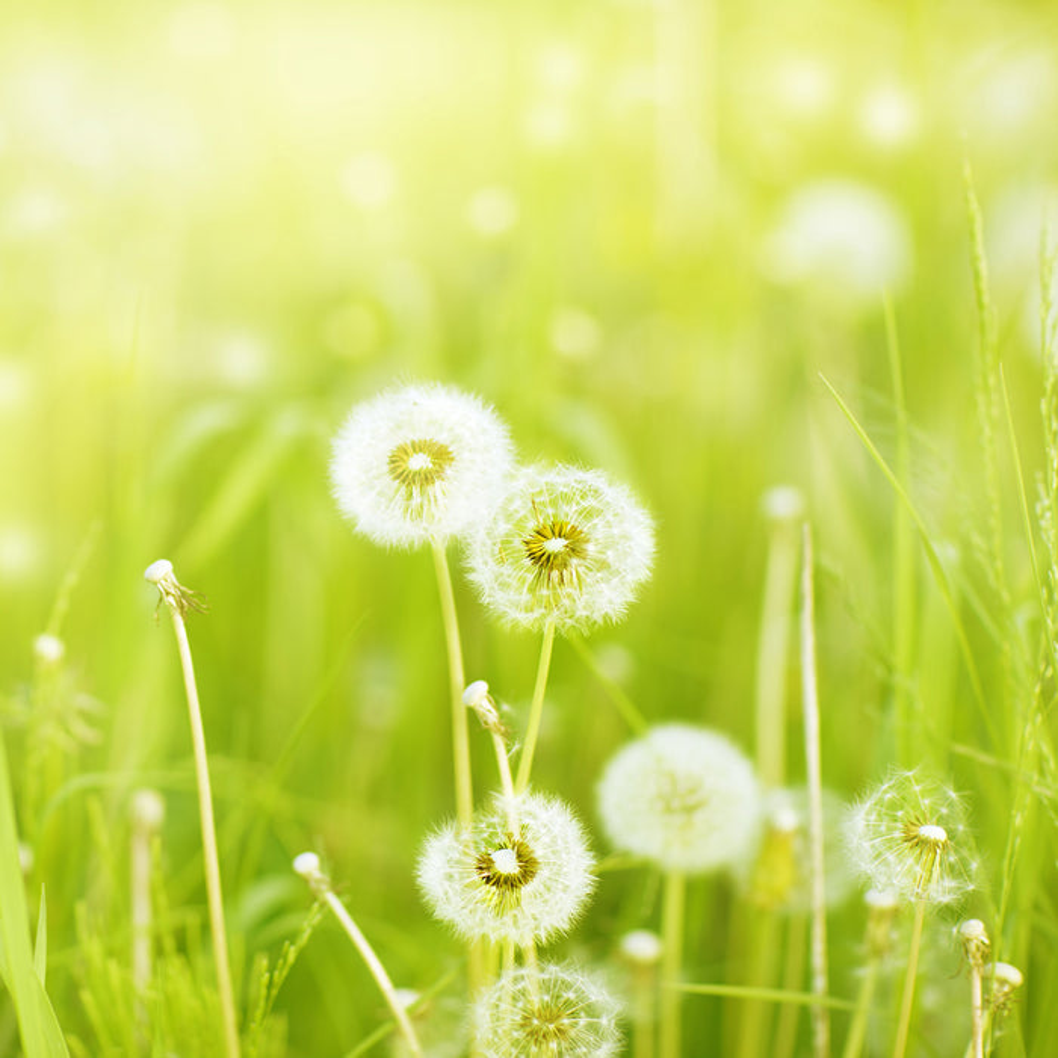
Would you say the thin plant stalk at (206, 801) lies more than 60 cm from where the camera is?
no
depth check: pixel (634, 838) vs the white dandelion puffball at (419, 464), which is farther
pixel (634, 838)
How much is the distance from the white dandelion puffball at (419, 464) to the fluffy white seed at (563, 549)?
4.4 cm
